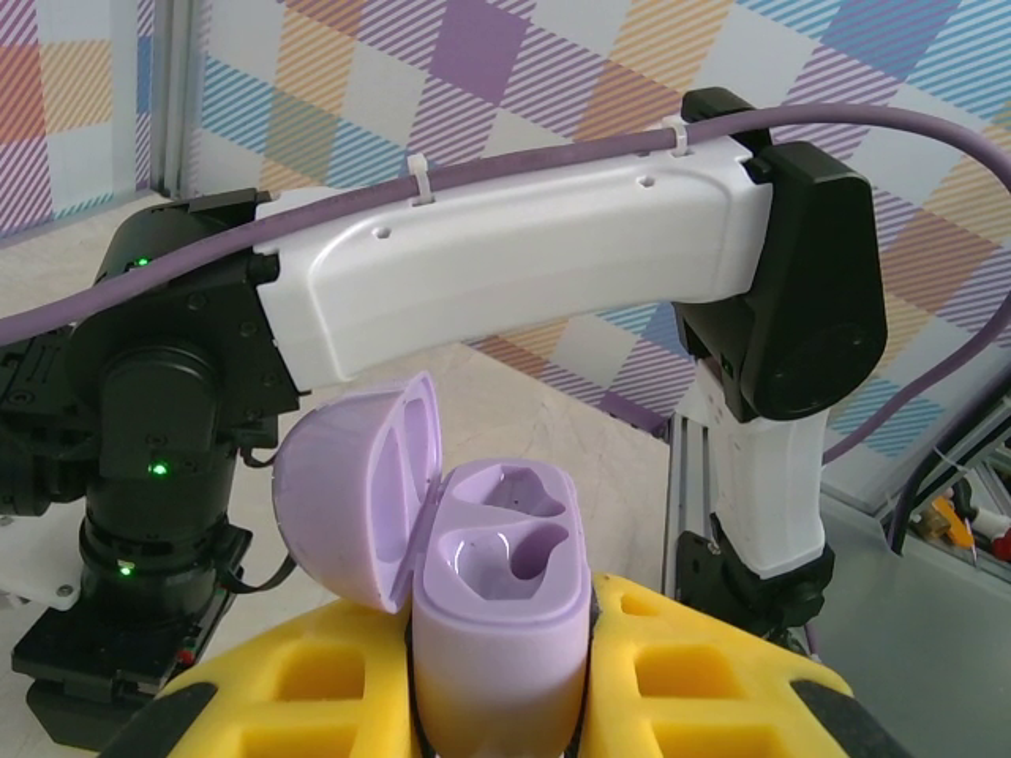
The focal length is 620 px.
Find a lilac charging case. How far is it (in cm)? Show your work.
Position in the image: (485, 545)
Edge pixels: (342, 397), (577, 713)
Size in pixels = √((577 - 342)² + (713 - 397)²) = 394 px
True size ≈ 4.7 cm
Depth = focal length × true size / size in pixels = 620 × 4.7 / 394 = 7.4 cm
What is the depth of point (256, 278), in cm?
19.5
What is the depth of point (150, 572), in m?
0.262
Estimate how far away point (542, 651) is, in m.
0.064
